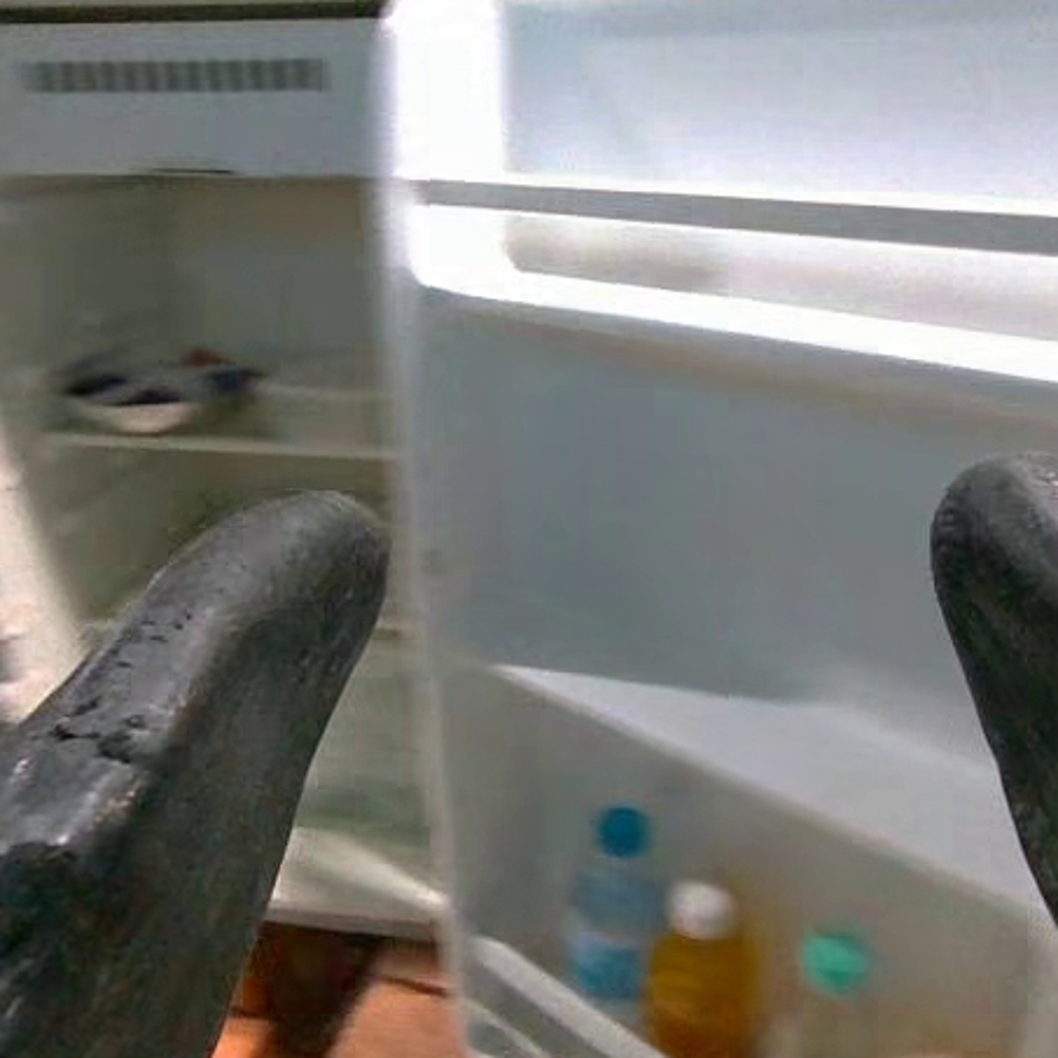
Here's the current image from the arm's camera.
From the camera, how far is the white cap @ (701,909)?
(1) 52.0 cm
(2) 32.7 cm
1
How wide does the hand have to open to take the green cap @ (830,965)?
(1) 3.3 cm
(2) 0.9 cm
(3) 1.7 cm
1
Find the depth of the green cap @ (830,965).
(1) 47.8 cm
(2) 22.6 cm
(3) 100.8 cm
1
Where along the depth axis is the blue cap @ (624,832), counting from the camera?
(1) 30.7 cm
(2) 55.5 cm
2
